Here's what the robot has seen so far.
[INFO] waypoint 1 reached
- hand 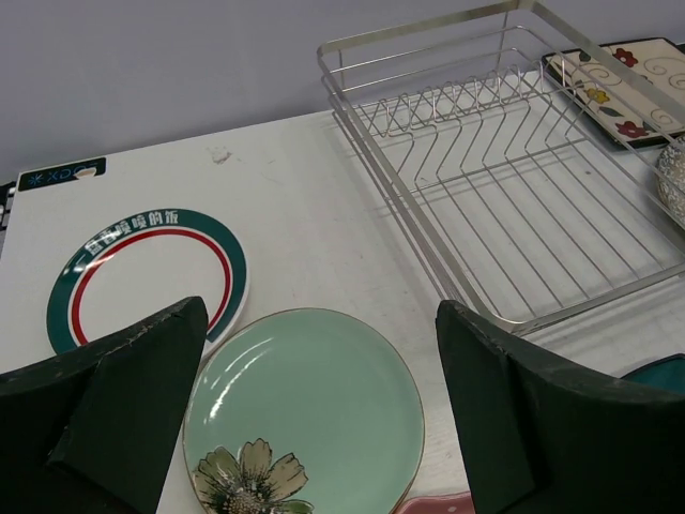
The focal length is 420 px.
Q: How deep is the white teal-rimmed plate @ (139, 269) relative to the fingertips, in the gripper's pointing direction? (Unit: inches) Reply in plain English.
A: The forward distance from the fingertips along the gripper's pointing direction to the white teal-rimmed plate @ (139, 269) is 7.6 in.
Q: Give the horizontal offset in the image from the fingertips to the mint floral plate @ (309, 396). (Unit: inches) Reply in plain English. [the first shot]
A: To be in line with the mint floral plate @ (309, 396), the fingertips should slide 0.7 in to the left.
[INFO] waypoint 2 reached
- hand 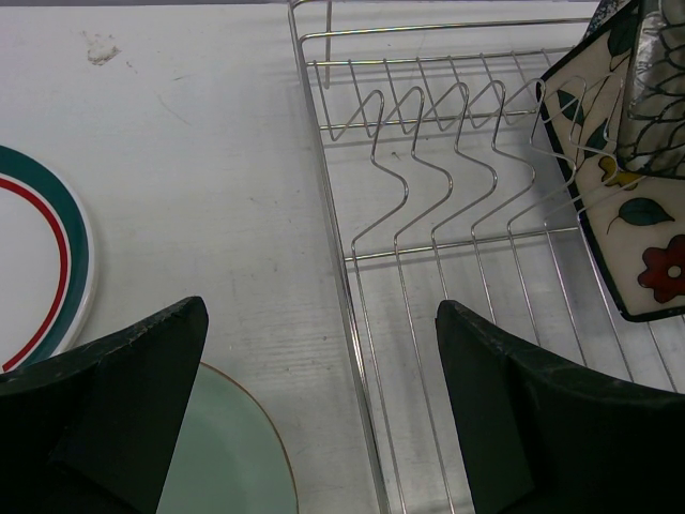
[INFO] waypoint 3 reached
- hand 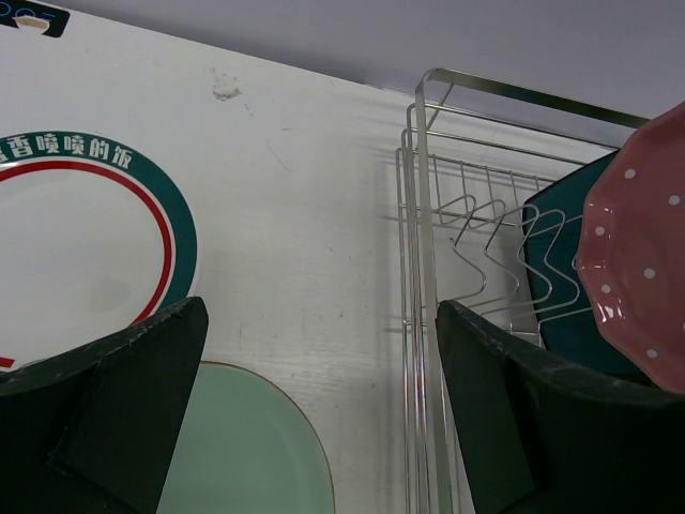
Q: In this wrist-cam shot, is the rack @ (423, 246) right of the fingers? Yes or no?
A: Yes
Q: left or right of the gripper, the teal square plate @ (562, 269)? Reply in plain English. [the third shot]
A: Aligning the TCP with the teal square plate @ (562, 269) requires a shift to the right.
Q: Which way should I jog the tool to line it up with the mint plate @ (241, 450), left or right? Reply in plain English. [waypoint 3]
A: In the photo, the mint plate @ (241, 450) is found to the left of the gripper.
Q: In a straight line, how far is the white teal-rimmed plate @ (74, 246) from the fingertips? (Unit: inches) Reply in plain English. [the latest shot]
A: The white teal-rimmed plate @ (74, 246) sits 9.9 in from the gripper's fingertips.
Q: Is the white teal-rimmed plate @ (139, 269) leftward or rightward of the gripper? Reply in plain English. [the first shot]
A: In the photo, the white teal-rimmed plate @ (139, 269) is found to the left of the gripper.
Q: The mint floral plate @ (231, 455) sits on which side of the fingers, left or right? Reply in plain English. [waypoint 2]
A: To bring the tool in line with the mint floral plate @ (231, 455), nudge it left.
